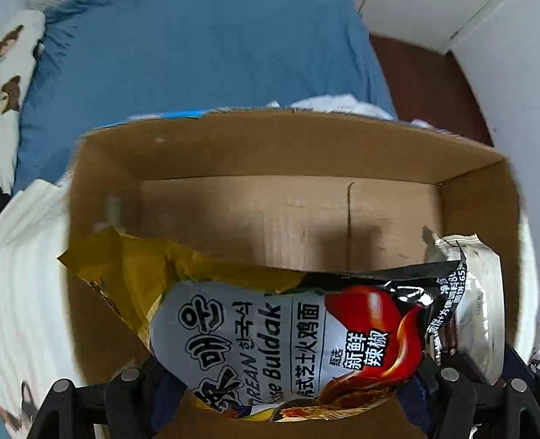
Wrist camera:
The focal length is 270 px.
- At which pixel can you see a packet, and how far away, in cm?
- <282, 339>, 7.2 cm
